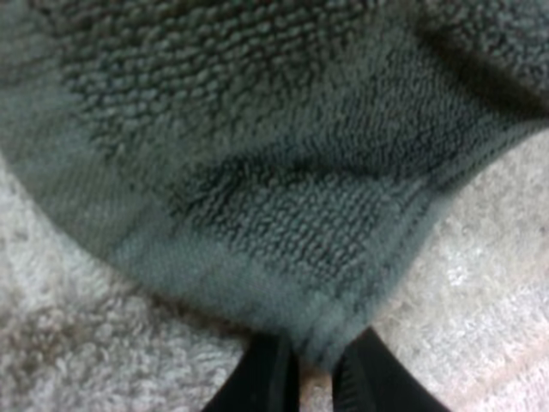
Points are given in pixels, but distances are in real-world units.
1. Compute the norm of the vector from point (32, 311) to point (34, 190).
22 millimetres.
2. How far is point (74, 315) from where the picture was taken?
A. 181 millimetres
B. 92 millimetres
B. 92 millimetres
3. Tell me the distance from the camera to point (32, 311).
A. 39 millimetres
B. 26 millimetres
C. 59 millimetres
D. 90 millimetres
D. 90 millimetres
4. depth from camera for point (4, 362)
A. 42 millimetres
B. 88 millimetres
B. 88 millimetres
